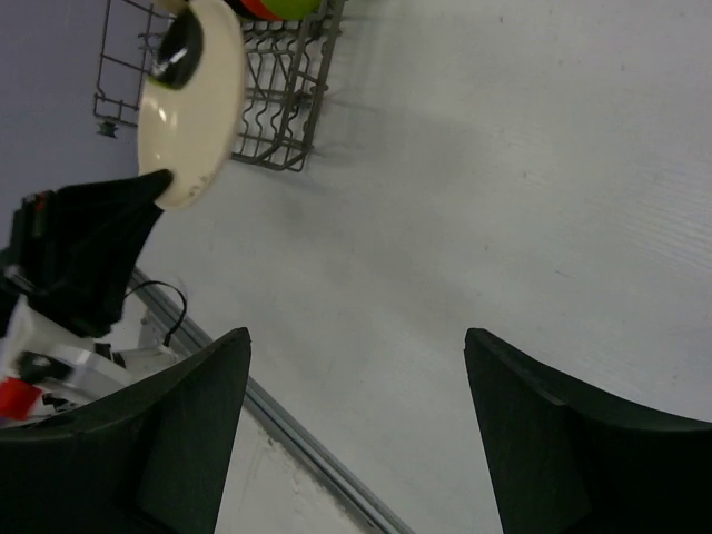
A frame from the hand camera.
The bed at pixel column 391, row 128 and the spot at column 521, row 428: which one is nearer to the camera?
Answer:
not in the image
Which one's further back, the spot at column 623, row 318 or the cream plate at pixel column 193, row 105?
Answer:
cream plate at pixel column 193, row 105
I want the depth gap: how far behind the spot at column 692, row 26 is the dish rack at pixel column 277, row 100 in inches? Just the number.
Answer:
9.1
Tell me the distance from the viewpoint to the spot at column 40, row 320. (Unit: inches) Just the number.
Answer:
10.9
